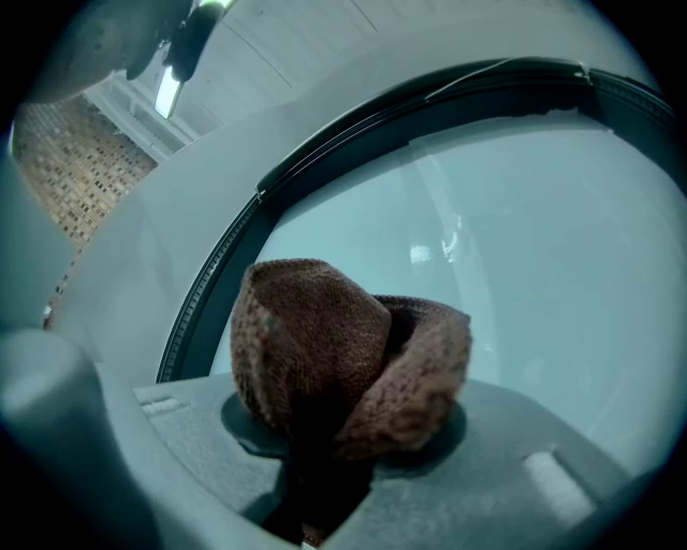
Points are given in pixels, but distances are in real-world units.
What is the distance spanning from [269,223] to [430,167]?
41.6cm

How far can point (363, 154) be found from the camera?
12.06 inches

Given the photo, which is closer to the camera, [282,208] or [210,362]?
[210,362]

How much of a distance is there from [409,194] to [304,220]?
224 millimetres

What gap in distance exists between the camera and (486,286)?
86 mm

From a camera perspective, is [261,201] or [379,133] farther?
[261,201]

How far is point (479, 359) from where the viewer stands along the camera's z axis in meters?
0.069

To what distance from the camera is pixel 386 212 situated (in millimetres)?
187

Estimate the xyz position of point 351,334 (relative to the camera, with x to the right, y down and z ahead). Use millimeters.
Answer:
(4, 31, 79)

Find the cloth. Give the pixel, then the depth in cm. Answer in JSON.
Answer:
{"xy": [344, 345], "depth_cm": 7.6}

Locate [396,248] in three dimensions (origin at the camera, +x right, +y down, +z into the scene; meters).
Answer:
(0.050, -0.024, 0.149)

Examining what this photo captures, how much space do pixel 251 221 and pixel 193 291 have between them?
0.737 ft

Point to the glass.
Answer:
(526, 269)

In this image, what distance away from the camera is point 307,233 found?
285 mm

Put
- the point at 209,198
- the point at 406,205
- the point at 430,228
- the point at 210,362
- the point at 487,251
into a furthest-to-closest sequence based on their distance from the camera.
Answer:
the point at 209,198 > the point at 210,362 > the point at 406,205 > the point at 430,228 > the point at 487,251

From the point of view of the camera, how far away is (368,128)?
0.833 ft

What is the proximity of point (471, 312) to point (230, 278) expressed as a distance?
1.353 feet

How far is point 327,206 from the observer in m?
0.299

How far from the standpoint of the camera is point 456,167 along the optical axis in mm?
159
